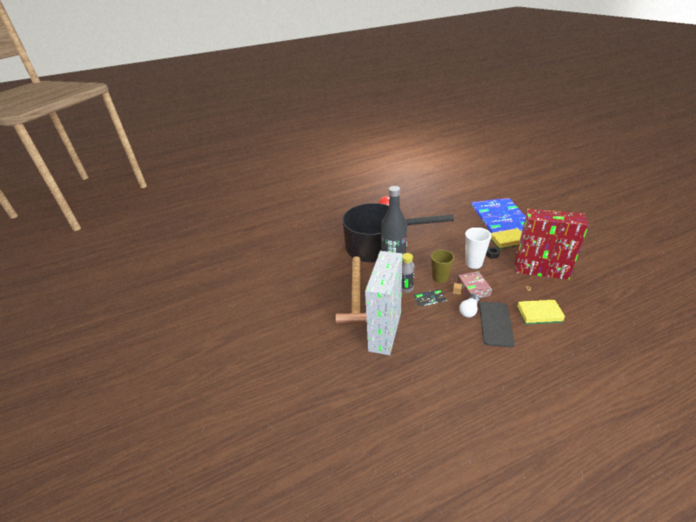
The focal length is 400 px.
Prompt: does the box located at (550, 243) exceed 84 centimetres in distance from the camera
(yes/no)
Response: Yes

Prompt: Depth-wise, which is further back, the hammer located at (355, 298) or pixel (189, 383)?
Response: hammer located at (355, 298)

Prompt: The cup located at (441, 269) is less than 70 centimetres from camera, true? (yes/no)
Response: No

Prompt: So how far away from us is pixel (371, 348) in this picture, in centimeters? Digits only.
Response: 104.2

Prompt: For this image, is pixel (544, 271) less than 200 centimetres away from the camera? (yes/no)
Response: Yes

